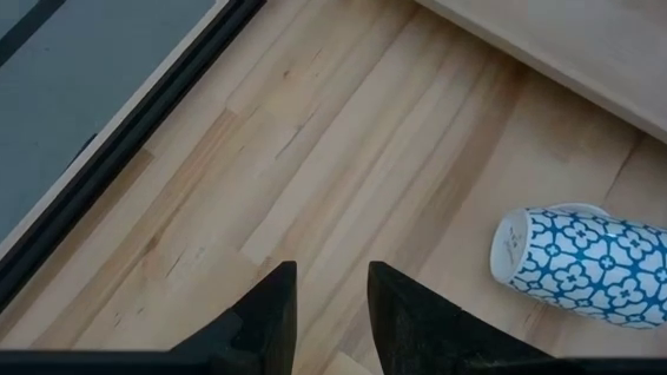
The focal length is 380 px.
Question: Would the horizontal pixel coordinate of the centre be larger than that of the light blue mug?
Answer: No.

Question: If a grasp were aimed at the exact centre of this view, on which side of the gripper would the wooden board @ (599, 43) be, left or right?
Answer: Right.

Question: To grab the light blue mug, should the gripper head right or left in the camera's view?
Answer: Right.

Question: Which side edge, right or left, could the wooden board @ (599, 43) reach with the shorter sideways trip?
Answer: Right.

